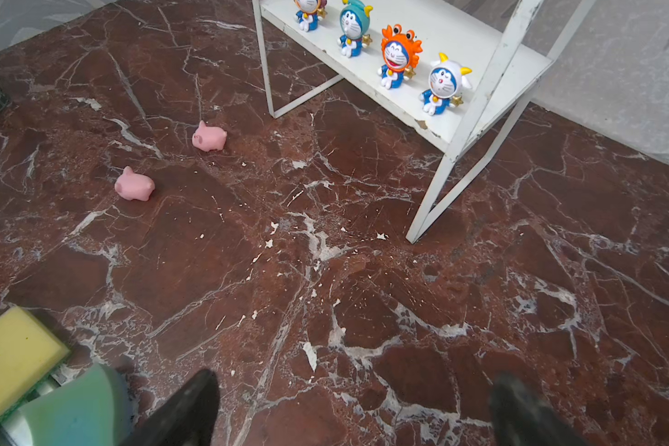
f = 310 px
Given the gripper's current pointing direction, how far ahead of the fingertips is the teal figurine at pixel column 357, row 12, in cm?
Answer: 27.6 cm
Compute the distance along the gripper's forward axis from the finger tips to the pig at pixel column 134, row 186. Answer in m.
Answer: 0.298 m
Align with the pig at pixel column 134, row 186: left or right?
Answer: left
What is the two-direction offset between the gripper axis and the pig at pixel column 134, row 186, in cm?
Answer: left: 26.6 cm, then down: 6.6 cm
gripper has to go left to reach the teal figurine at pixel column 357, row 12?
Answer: no
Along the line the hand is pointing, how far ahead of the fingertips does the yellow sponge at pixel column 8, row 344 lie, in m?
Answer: 0.145 m
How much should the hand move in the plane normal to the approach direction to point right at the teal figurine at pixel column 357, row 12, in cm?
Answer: right: 1.0 cm, then up: 10.9 cm
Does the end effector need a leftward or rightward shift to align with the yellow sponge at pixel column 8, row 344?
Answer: left
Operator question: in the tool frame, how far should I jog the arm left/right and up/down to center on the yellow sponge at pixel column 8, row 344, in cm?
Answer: left: 31.5 cm, then down: 15.0 cm
